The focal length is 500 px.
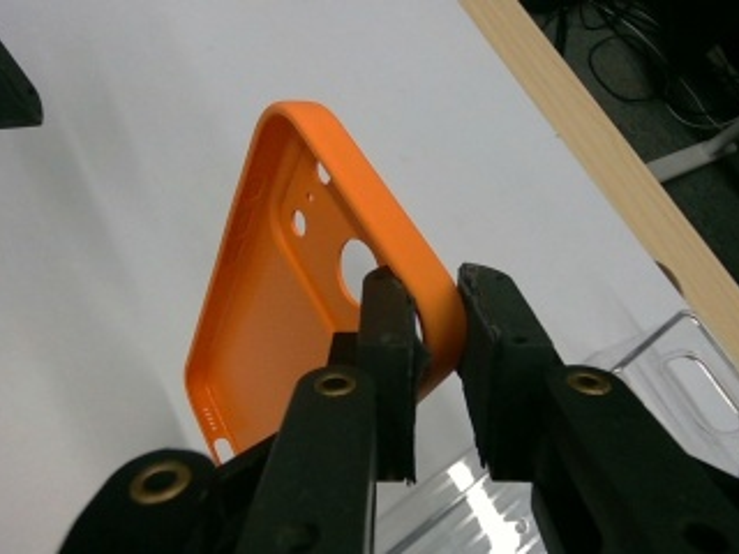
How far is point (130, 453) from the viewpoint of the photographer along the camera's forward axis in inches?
9.36

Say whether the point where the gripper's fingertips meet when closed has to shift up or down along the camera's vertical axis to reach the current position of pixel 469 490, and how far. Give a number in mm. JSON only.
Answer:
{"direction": "down", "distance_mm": 110}

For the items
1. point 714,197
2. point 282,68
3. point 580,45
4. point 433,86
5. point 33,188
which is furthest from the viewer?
point 580,45

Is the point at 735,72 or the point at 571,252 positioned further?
the point at 735,72

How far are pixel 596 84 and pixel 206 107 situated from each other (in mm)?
1514

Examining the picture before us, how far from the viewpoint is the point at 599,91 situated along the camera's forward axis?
4.917ft

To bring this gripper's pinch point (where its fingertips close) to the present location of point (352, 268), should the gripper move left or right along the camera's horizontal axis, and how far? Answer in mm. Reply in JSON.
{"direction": "left", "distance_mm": 24}

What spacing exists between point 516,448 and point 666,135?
5.738ft

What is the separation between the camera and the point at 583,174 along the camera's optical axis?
1.300ft

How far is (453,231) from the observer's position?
33.9 cm

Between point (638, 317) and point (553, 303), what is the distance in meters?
0.071

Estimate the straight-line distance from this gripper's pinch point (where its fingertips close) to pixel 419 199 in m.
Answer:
0.238

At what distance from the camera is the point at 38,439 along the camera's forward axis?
23.1 cm

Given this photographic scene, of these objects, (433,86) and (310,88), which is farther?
(433,86)

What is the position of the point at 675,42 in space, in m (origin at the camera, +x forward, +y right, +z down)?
(1.528, 0.966, -0.740)

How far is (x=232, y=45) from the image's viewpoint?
351 mm

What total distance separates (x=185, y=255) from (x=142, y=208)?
37 millimetres

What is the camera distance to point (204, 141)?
315mm

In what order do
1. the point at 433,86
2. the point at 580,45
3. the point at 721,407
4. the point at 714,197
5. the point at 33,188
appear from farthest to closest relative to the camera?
1. the point at 580,45
2. the point at 714,197
3. the point at 433,86
4. the point at 721,407
5. the point at 33,188

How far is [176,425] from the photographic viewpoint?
0.812ft

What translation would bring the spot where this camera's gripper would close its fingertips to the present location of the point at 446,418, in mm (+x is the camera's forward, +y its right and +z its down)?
(172, 30, 74)

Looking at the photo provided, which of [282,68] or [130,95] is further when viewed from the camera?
[282,68]

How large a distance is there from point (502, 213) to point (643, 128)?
1.412m

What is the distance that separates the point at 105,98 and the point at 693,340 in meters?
0.391

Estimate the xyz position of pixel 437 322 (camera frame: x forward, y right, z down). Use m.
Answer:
(0.086, 0.012, 0.008)

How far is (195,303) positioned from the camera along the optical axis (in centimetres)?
27.4

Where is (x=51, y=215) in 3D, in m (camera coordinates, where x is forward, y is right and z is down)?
(0.272, -0.168, -0.032)
